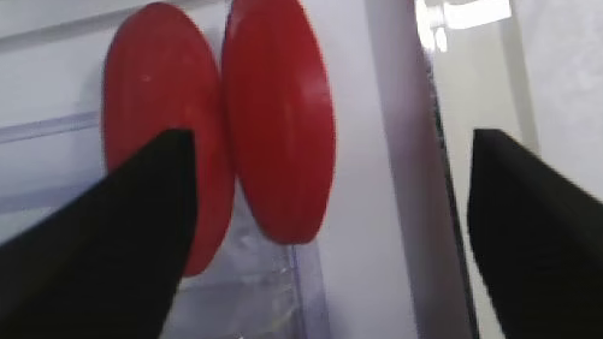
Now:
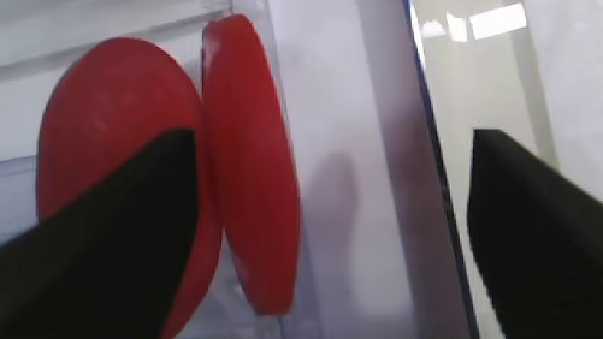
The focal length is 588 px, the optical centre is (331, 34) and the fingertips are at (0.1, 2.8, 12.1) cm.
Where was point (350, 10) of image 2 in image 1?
out of view
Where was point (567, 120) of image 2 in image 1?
[542, 86]
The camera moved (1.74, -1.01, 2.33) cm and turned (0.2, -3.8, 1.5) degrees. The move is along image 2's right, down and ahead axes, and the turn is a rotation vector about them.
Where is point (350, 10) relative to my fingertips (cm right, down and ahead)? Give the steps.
Same point in image 1: out of view, so can't triangulate
Estimated depth ≈ 20.7 cm
Right of the camera = (x - centre x) × depth / focal length = (350 - 331) × 20.7 / 588 = 0.7 cm
Down from the camera = (y - centre y) × depth / focal length = (10 - 34) × 20.7 / 588 = -0.8 cm
Offset = (right, down, depth) - fingertips = (0.7, -0.8, 20.7) - (0.1, 2.8, 12.1) = (0.6, -3.6, 8.6) cm
Between the fingers? no
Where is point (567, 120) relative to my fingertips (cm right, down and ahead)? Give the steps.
Same point in image 1: (542, 86)
Lens distortion: small
With the camera's turn undone = (542, 86) rotated by (-0.2, 3.8, -1.5) degrees = (589, 83)
Disparity in y = 83 - 120 = -37 px
Pixels from centre = 83 - 34 = 49 px
Depth = (focal length × move down - pixels from centre × move ahead) / disparity = (588 × (-1.01) - 49 × 2.33) / (-37) = (-593.88 - 114.17) / (-37) = -708.05 / (-37) = 19.1 cm
Right of the camera = (x - centre x) × depth / focal length = (567 - 331) × 19.1 / 588 = 7.7 cm
Down from the camera = (y - centre y) × depth / focal length = (120 - 34) × 19.1 / 588 = 2.8 cm
Offset = (right, down, depth) - fingertips = (7.7, 2.8, 19.1) - (0.1, 2.8, 12.1) = (7.6, 0.0, 7.0) cm
Between the fingers? no
